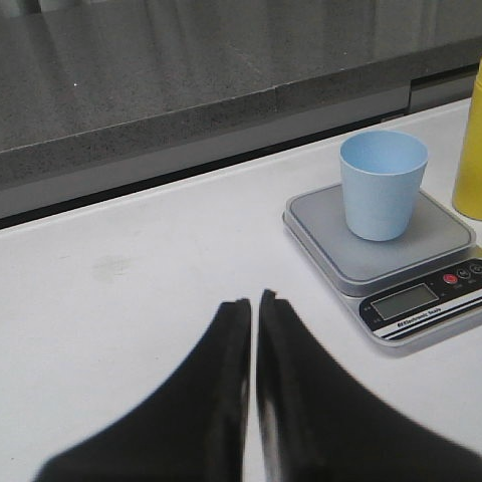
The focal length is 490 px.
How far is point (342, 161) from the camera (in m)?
0.424
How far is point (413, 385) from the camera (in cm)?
38.1
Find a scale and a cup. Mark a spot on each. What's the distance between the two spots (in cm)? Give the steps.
Scale: pixel (417, 288), depth ≈ 43.2 cm
Cup: pixel (384, 163), depth ≈ 46.3 cm
Difference across the image ≈ 11.5 cm
Depth difference = 46.3 - 43.2 = 3.1 cm
Total distance = √(difference across the image² + depth difference²) = √(11.5² + 3.1²) = 11.9 cm
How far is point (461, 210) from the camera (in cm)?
54.0
